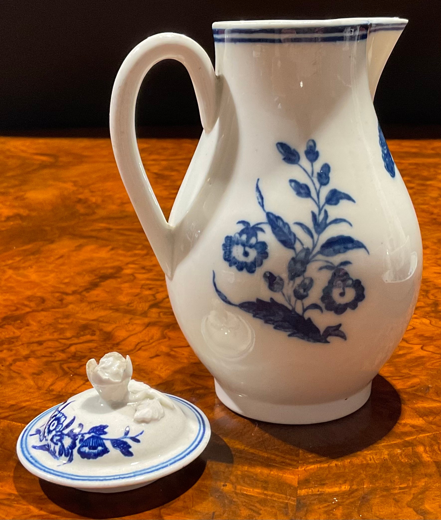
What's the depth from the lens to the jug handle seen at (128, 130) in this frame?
I'd say 28.5 centimetres.
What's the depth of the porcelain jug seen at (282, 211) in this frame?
I'd say 27.9 centimetres.
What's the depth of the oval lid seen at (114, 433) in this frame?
I'd say 26.9 centimetres.
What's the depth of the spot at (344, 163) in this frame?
I'd say 28.1 centimetres.
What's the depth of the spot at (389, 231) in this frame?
I'd say 28.3 centimetres.
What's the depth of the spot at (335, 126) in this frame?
I'd say 28.2 centimetres.
